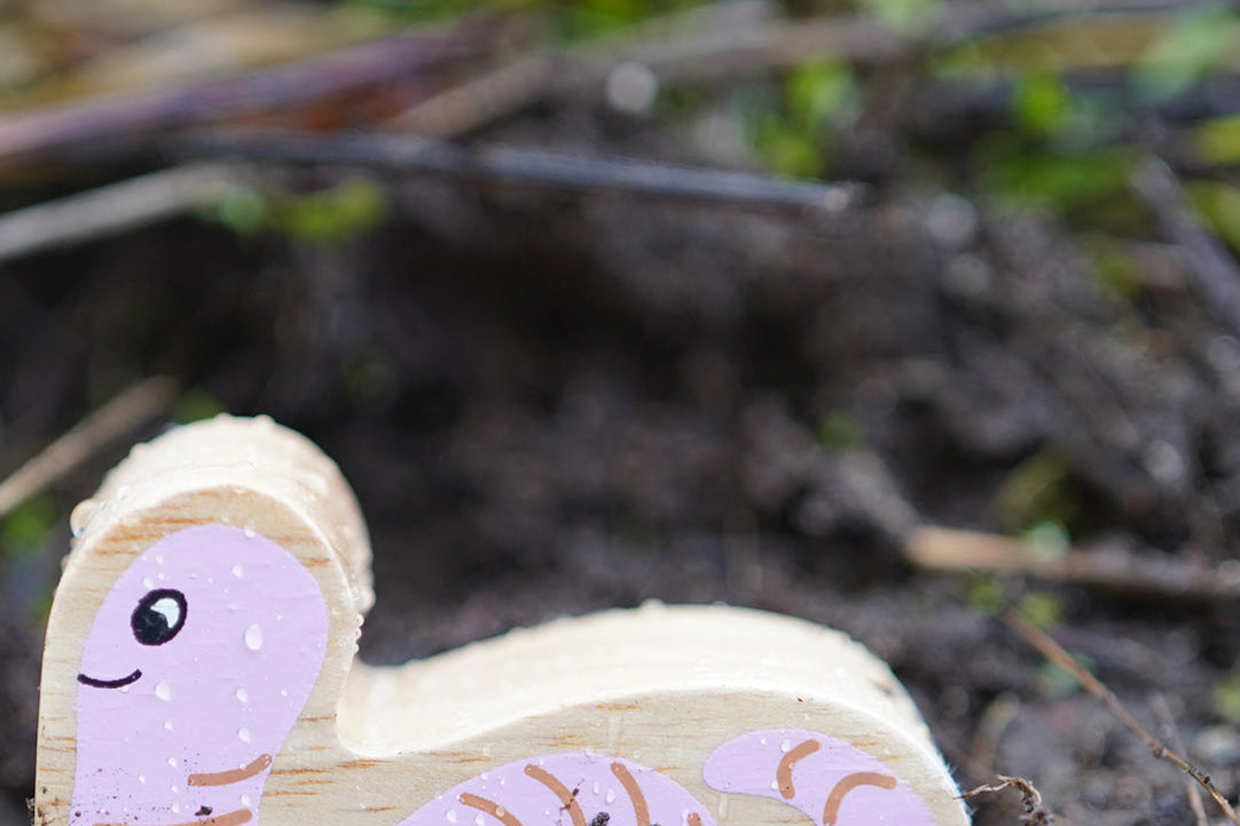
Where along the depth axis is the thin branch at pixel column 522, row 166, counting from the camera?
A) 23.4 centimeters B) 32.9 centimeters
A
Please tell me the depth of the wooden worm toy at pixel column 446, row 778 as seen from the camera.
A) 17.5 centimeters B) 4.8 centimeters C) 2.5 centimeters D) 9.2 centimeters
A
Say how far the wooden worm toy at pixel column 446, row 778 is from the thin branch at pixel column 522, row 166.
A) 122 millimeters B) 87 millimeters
B
